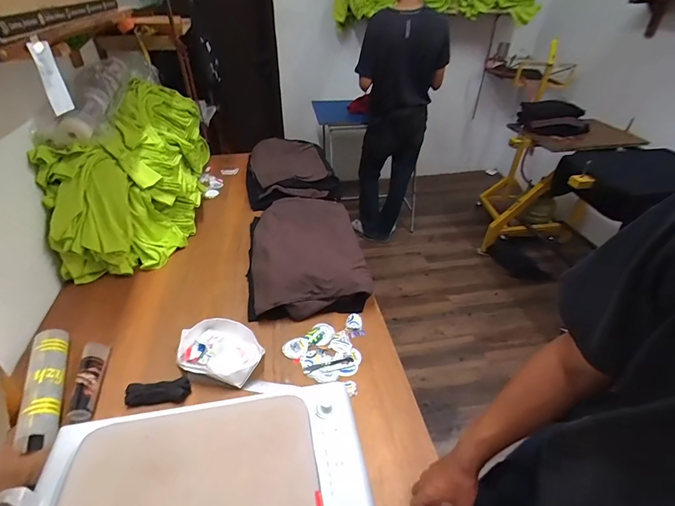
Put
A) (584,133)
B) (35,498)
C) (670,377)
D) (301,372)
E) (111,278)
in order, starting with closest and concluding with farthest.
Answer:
1. (670,377)
2. (35,498)
3. (301,372)
4. (111,278)
5. (584,133)

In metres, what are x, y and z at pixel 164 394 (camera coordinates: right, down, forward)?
(-0.370, 0.303, 0.762)

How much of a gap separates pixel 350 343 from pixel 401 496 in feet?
1.137

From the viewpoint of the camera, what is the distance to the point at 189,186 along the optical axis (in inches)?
51.15

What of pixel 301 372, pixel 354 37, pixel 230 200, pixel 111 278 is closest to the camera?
pixel 301 372

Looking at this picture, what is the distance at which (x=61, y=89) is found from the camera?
0.617 metres

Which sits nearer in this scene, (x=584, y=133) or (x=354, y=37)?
(x=584, y=133)

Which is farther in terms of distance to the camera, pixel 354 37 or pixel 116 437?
pixel 354 37

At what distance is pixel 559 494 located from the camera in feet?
1.413

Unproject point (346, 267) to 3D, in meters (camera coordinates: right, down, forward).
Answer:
(0.026, 0.044, 1.049)

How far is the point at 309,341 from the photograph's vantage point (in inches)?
35.94

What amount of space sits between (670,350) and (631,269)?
6.8 centimetres

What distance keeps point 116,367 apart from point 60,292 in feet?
1.222

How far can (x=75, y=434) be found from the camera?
2.105ft

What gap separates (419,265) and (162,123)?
175.6cm

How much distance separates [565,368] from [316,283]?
25.58 inches

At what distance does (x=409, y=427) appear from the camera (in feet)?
2.535

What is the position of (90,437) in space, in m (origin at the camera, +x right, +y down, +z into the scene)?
(-0.433, 0.324, 0.623)

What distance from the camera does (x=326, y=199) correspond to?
1.412m

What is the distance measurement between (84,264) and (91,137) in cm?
37.4

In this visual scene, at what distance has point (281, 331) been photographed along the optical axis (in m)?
0.946

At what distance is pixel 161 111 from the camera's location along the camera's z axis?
1386 millimetres

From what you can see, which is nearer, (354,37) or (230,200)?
(230,200)
